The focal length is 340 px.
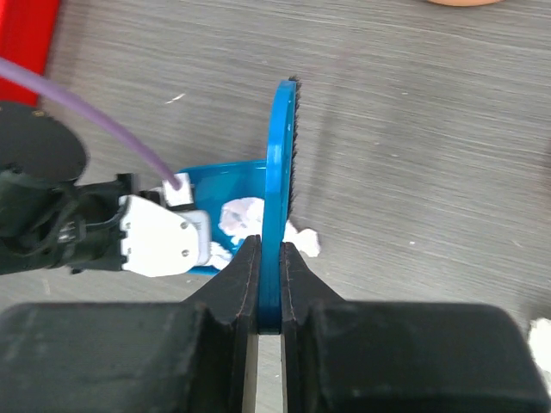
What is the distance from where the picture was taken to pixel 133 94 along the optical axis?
405 millimetres

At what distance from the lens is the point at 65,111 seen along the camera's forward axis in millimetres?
425

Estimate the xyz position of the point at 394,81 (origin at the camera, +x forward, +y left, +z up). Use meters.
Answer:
(0.342, -0.120, 0.128)

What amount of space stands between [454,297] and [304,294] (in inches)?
11.92

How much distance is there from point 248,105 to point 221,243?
0.155 metres

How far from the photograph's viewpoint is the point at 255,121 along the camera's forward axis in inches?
14.69

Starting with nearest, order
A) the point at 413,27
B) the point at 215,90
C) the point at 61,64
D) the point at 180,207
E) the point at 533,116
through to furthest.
the point at 180,207 → the point at 533,116 → the point at 413,27 → the point at 215,90 → the point at 61,64

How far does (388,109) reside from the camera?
13.52 inches

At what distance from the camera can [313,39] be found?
360 mm

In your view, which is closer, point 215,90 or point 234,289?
point 234,289

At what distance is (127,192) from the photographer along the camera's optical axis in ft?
0.883

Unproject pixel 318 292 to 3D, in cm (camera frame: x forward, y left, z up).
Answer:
(8.8, -1.1, -2.2)

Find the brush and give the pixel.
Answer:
(280, 172)

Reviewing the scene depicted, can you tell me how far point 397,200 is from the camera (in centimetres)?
34.1

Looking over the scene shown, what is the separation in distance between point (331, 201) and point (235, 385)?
0.980 ft

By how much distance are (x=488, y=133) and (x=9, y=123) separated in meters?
0.375

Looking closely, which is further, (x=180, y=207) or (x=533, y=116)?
(x=533, y=116)

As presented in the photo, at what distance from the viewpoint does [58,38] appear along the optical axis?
428 mm
